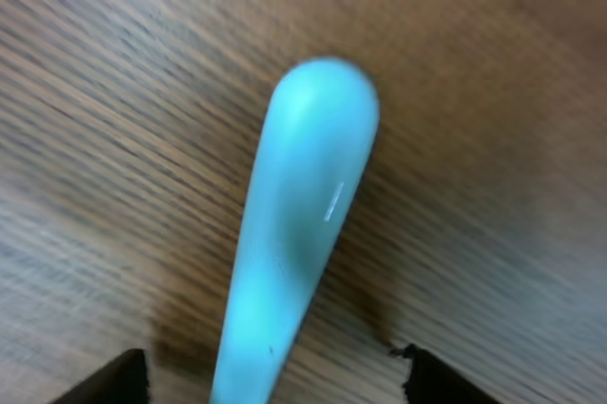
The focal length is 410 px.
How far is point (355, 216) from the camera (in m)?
0.102
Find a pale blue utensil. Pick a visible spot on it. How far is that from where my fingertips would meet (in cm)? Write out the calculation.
Where the fingertips would meet: pixel (277, 368), depth ~ 9.5 cm
Pale blue utensil: pixel (320, 124), depth ~ 8.6 cm
Forward = object depth - fingertip depth = 8.6 - 9.5 = -0.9 cm
Right of the fingertips ~ 0.9 cm
Down from the fingertips ~ -5.5 cm
Distance = sqrt(forward**2 + right**2 + down**2) = sqrt((-0.9)**2 + 0.9**2 + (-5.5)**2) = 5.6 cm
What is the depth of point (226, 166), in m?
0.097
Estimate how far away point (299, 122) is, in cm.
8.6
